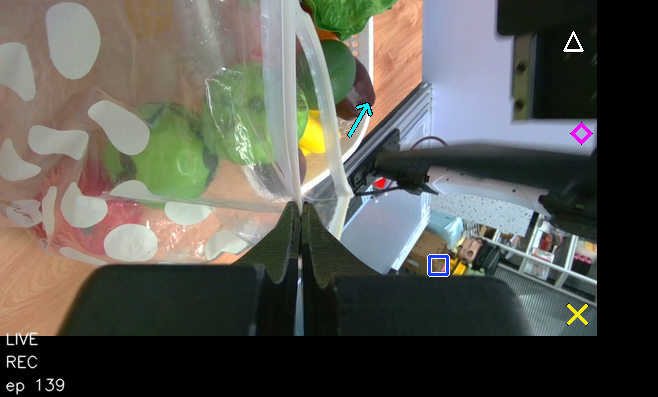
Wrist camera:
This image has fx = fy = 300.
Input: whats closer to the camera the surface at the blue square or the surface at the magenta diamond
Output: The surface at the magenta diamond sits closer.
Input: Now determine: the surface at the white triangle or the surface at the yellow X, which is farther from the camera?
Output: That's the surface at the yellow X.
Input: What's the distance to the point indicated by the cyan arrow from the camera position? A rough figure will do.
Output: 15 in from the camera.
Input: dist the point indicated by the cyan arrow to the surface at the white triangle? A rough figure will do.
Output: Approximately 10 in.
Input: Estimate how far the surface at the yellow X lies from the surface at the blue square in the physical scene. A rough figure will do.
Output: Estimated: 75 in.
